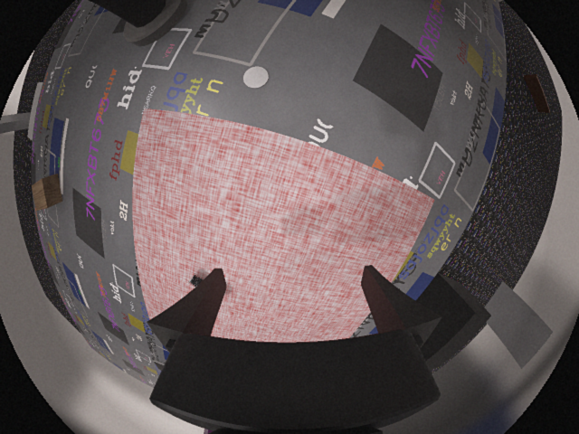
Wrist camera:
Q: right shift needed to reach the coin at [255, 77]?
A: no
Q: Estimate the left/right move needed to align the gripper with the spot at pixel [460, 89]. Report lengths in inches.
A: 9.0 inches right
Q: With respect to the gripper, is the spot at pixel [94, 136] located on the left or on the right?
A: left
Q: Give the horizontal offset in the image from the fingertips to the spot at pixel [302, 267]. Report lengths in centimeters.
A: 1.2 centimeters right
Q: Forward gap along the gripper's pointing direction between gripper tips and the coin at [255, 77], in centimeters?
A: 7.7 centimeters
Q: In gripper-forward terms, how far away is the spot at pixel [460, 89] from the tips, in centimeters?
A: 8.7 centimeters
